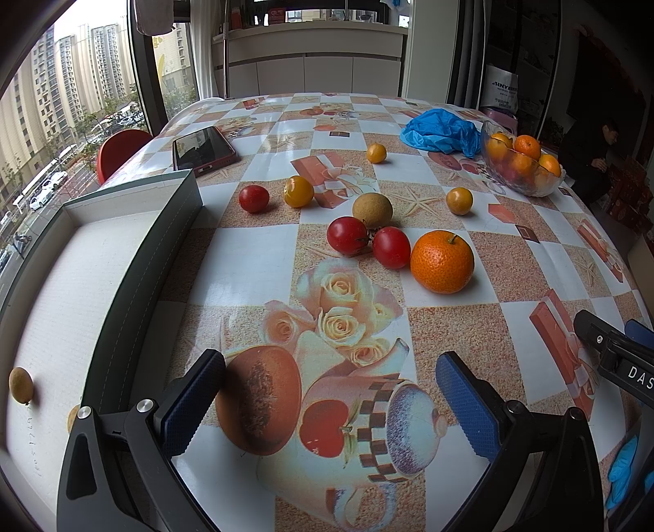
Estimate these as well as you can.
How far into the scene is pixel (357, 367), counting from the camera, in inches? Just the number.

4.6

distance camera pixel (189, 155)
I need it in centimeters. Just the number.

25.3

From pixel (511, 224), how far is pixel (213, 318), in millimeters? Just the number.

254

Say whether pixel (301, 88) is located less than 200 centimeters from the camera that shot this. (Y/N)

Y.

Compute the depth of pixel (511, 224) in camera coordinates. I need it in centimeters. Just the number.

18.9

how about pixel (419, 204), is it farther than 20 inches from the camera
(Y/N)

N.

